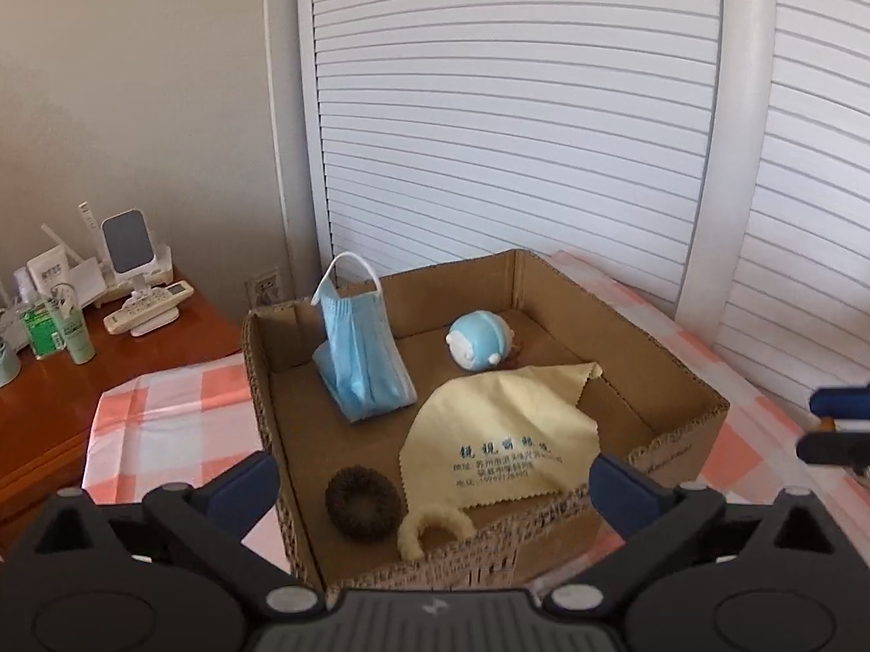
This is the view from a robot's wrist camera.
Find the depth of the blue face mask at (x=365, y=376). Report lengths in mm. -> Around 319 millimetres.
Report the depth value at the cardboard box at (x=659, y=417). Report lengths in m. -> Around 0.310 metres.
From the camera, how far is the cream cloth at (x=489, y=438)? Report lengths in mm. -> Around 307 millimetres.
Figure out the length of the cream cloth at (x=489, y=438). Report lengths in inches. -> Around 4.9 inches.
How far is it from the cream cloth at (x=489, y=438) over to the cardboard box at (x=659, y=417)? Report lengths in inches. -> Around 4.8 inches.
